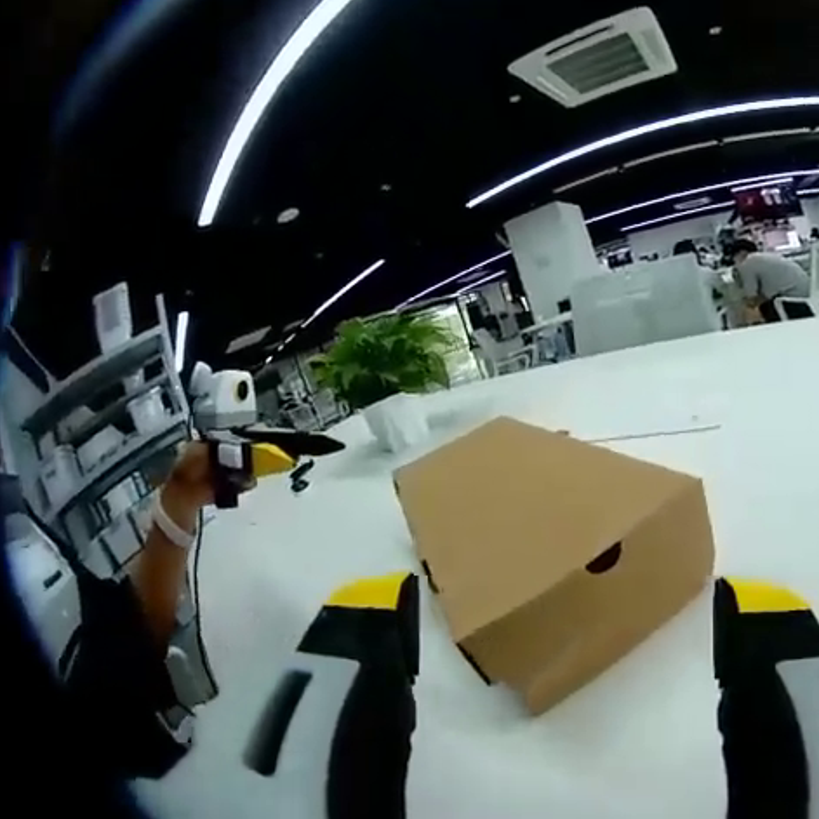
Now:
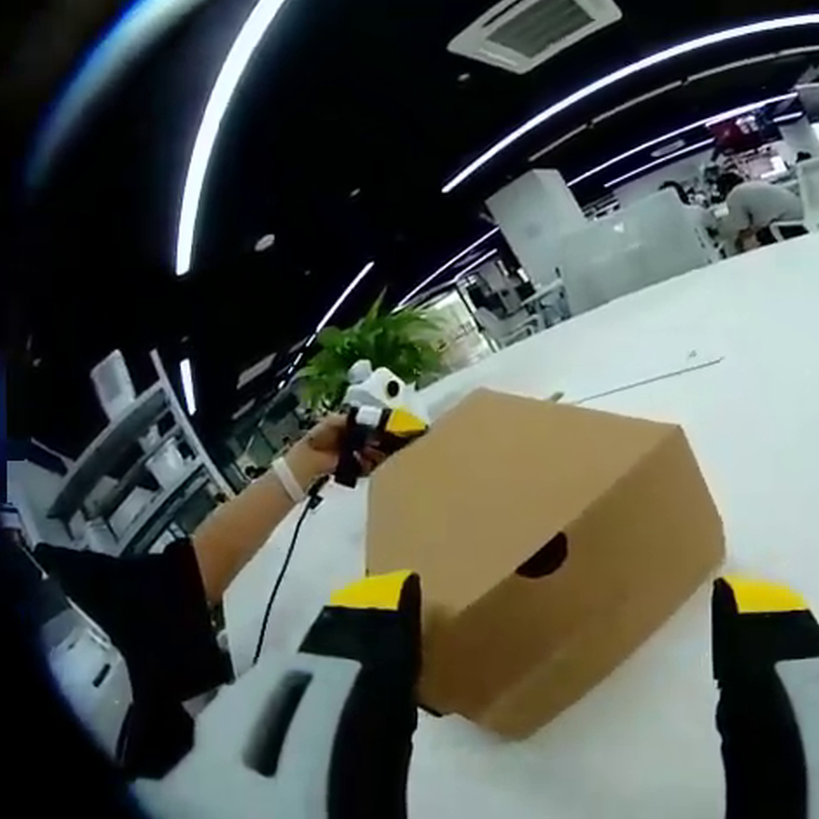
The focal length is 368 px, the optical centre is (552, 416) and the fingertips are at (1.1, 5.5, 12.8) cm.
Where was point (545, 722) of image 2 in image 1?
[556, 703]
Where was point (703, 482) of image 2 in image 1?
[710, 529]
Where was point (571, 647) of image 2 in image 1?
[584, 643]
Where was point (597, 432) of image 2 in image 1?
[622, 473]
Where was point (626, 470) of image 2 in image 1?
[652, 511]
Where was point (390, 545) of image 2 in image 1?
[432, 541]
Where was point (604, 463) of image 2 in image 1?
[629, 502]
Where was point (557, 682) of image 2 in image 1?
[569, 671]
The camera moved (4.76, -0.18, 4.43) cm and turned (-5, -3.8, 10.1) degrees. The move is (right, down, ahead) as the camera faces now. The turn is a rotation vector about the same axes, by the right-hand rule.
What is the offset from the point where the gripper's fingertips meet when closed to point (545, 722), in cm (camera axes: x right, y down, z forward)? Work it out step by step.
Match in image 1: (556, 703)
Lens distortion: too large to triangulate
Estimated depth ~ 13.5 cm
Right of the camera ~ -0.4 cm
Down from the camera ~ 15.2 cm
Offset = (right, down, depth) - fingertips = (-0.4, 15.2, 13.5) - (1.1, 5.5, 12.8) = (-1.5, 9.7, 0.7) cm
Between the fingers? no
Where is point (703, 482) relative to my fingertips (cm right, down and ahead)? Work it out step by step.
Match in image 1: (710, 529)
Lens distortion: too large to triangulate
Estimated depth ~ 15.3 cm
Right of the camera ~ 6.8 cm
Down from the camera ~ 3.0 cm
Offset = (right, down, depth) - fingertips = (6.8, 3.0, 15.3) - (1.1, 5.5, 12.8) = (5.7, -2.5, 2.5) cm
Between the fingers? no
